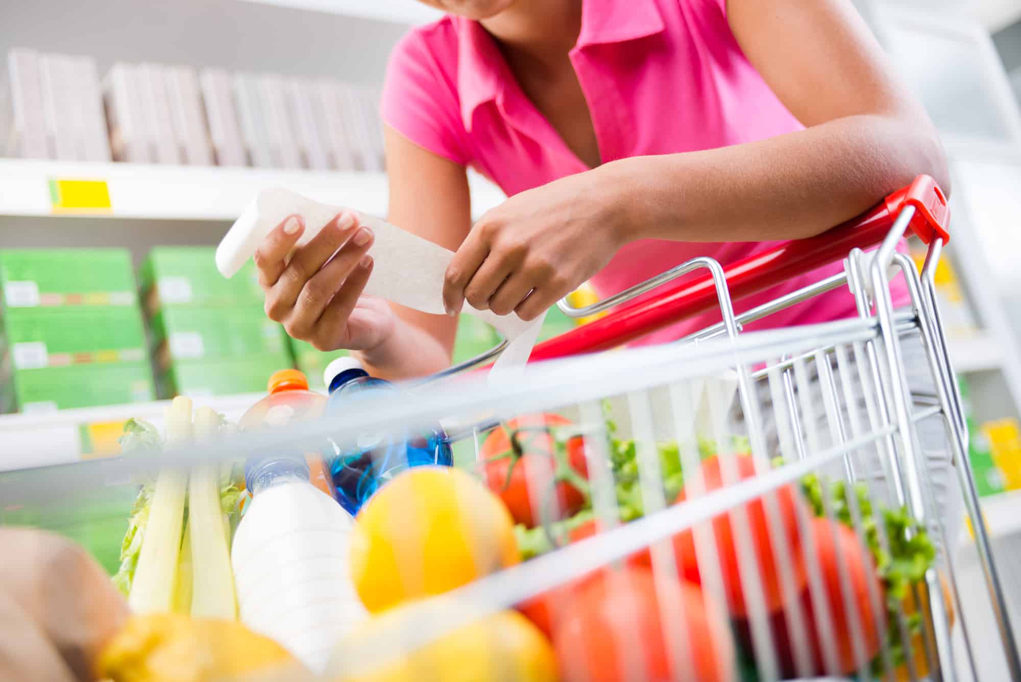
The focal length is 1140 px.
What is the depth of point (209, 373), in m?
1.736
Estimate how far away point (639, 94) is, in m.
1.210
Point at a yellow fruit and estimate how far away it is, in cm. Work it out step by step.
Location: (429, 536)
Opposite edges: (351, 567), (504, 508)
Size in the image = sqrt((504 - 351)**2 + (567 - 508)**2) = 164 px
Real size ~ 8.4 cm
Distance = focal length * real size / size in the image = 1140 * 8.4 / 164 = 58.4 cm
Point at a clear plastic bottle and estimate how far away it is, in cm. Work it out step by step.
Location: (294, 563)
Opposite edges: (271, 456), (316, 671)
Size in the image = sqrt((316 - 271)**2 + (671 - 456)**2) = 220 px
Real size ~ 12.8 cm
Distance = focal length * real size / size in the image = 1140 * 12.8 / 220 = 66.3 cm
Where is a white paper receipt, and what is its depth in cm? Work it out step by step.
Location: (391, 265)
Opposite edges: (244, 213), (538, 330)
Size in the image = sqrt((538 - 244)**2 + (330 - 213)**2) = 316 px
Real size ~ 24.3 cm
Distance = focal length * real size / size in the image = 1140 * 24.3 / 316 = 87.7 cm
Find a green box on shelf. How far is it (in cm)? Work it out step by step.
Location: (81, 386)
Opposite edges: (13, 390), (151, 381)
Size in the image = sqrt((151 - 13)**2 + (390 - 381)**2) = 138 px
Real size ~ 19.9 cm
Distance = focal length * real size / size in the image = 1140 * 19.9 / 138 = 164.4 cm
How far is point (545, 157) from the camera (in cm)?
127.5
